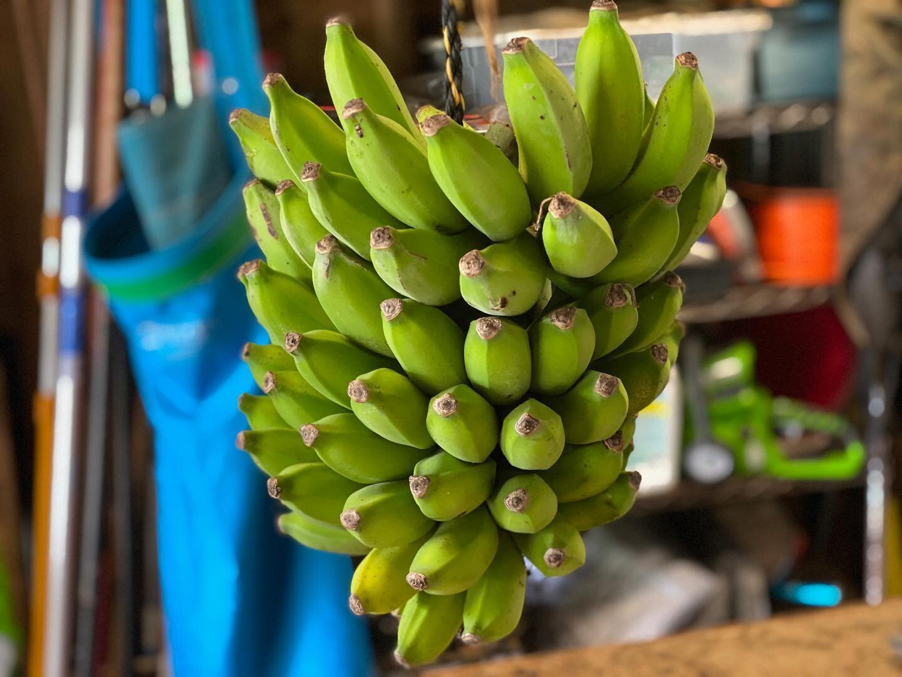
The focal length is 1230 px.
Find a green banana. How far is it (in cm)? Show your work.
Position in the image: (545, 123)
Opposite edges: (520, 38), (565, 192)
Apparent size = sqrt((565 - 520)^2 + (192 - 38)^2) = 160 px
Actual size: about 8.7 cm
Depth = focal length * actual size / apparent size = 1230 * 8.7 / 160 = 66.9 cm
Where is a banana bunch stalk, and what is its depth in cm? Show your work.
Position in the image: (465, 316)
Opposite edges: (398, 659), (596, 0)
Apparent size = sqrt((596 - 398)^2 + (659 - 0)^2) = 688 px
Actual size: about 39.2 cm
Depth = focal length * actual size / apparent size = 1230 * 39.2 / 688 = 70.1 cm
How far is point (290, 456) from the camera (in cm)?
77.2
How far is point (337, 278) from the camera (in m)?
0.690
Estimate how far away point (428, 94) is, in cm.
80.5
